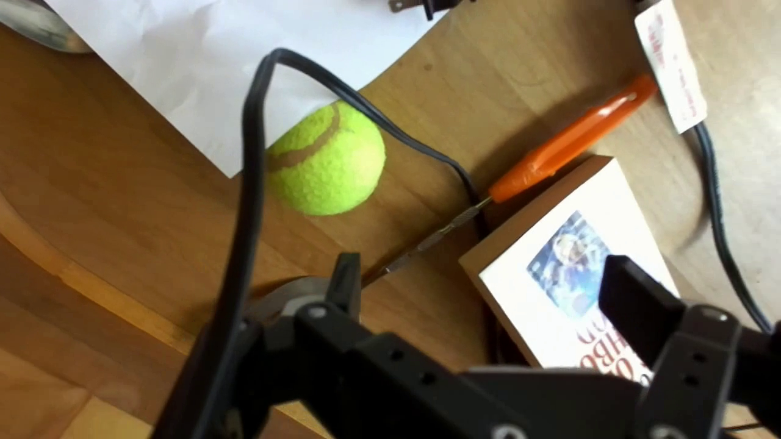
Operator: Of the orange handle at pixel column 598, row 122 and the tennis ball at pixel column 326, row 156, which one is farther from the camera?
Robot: I'd go with the orange handle.
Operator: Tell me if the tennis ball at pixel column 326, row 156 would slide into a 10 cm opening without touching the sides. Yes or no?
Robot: yes
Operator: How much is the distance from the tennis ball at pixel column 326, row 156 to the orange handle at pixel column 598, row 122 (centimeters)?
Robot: That's roughly 15.3 cm.
